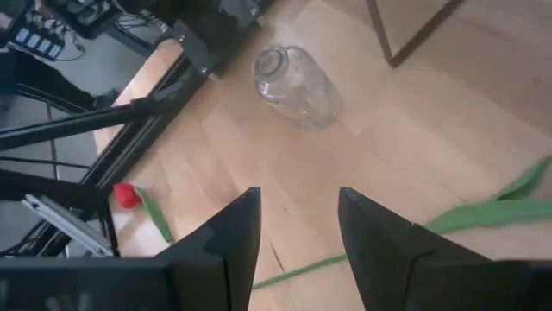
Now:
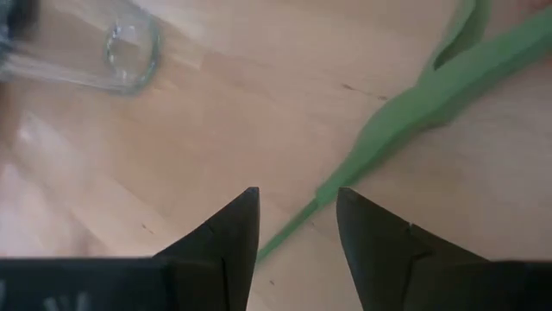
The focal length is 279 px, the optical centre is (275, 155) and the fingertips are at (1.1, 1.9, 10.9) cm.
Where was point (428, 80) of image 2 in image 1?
[491, 205]
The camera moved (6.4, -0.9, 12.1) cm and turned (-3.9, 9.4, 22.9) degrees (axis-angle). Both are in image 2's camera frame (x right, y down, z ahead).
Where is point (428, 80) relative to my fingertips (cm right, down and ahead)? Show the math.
Match in image 1: (491, 205)
Lens distortion: small, but the shift is too small to rely on once the turn is undone
Depth ≈ 10.7 cm
Right of the camera = (x - centre x) * depth / focal length = (428 - 275) * 10.7 / 279 = 5.9 cm
Down from the camera = (y - centre y) * depth / focal length = (80 - 155) * 10.7 / 279 = -2.9 cm
Offset = (right, down, depth) - fingertips = (5.9, -2.9, 10.7) - (1.1, 1.9, 10.9) = (4.8, -4.8, -0.2) cm
Between the fingers? no
